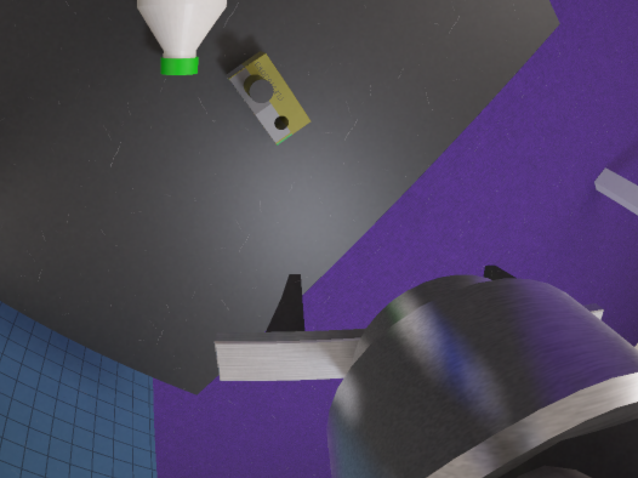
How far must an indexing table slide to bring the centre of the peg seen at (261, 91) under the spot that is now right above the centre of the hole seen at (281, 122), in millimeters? 43 millimeters
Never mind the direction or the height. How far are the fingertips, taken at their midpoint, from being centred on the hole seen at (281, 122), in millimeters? 9 millimeters
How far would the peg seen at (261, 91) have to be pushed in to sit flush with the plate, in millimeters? 33 millimeters
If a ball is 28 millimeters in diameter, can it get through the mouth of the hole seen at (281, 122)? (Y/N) N
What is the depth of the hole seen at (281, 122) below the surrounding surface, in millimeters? 23 millimeters
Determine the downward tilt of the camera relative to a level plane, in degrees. 54°
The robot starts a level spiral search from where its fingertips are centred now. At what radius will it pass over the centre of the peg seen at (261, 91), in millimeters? 48 millimeters
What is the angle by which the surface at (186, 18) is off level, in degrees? 33°
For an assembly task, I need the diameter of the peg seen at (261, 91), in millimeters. 19 millimeters
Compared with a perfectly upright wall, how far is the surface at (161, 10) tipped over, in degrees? 51°
